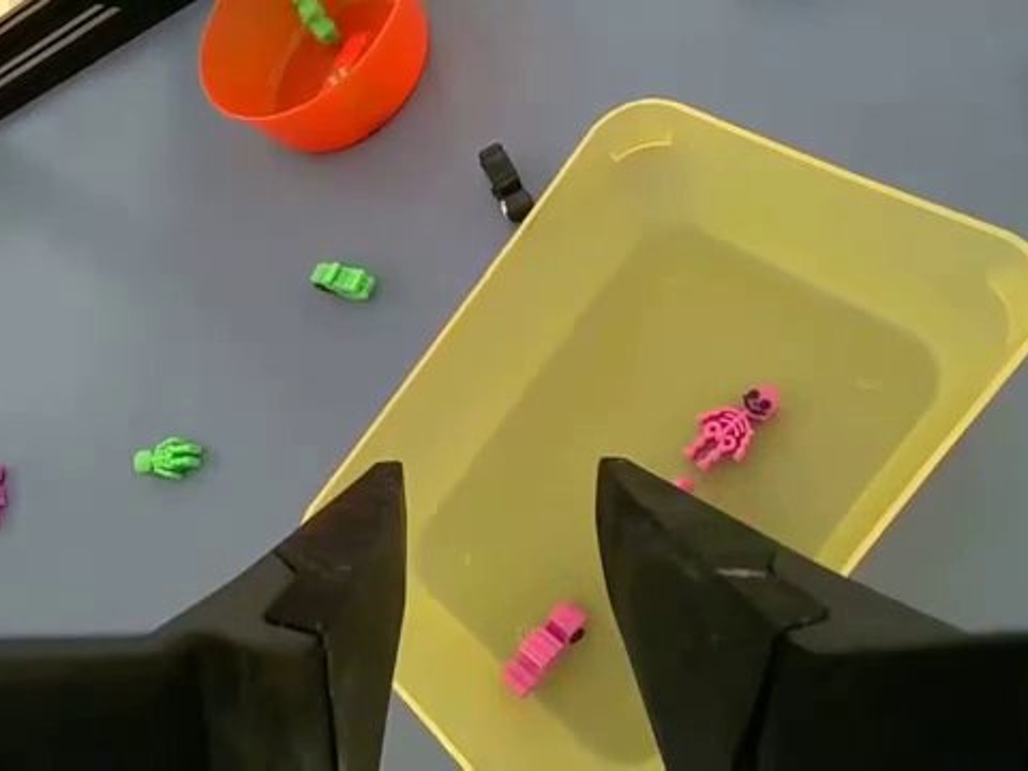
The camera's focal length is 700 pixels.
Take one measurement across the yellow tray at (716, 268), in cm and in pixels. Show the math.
Physical size ≈ 18.4 cm
Edges: (422, 717), (860, 179)
Apparent size = √((860 − 422)² + (717 − 179)²) = 694 px
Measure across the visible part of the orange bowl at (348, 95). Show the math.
Physical size ≈ 11.2 cm
Edges: (200, 76), (418, 76)
Apparent size = 418 − 200 = 218 px
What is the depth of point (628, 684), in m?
0.225
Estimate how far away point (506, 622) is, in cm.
24.8
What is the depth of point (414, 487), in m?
0.253
